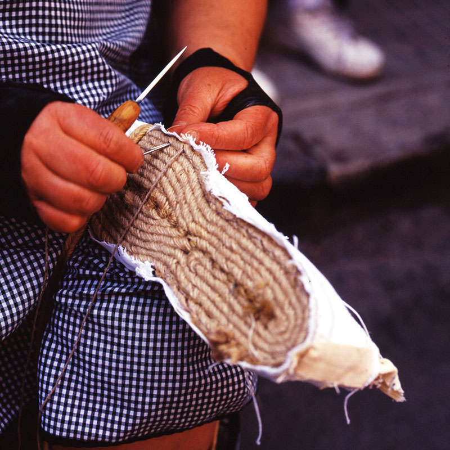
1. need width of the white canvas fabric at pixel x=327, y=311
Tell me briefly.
Roughly 0.081m.
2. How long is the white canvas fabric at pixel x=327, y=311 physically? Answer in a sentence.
I make the white canvas fabric at pixel x=327, y=311 about 0.245m.
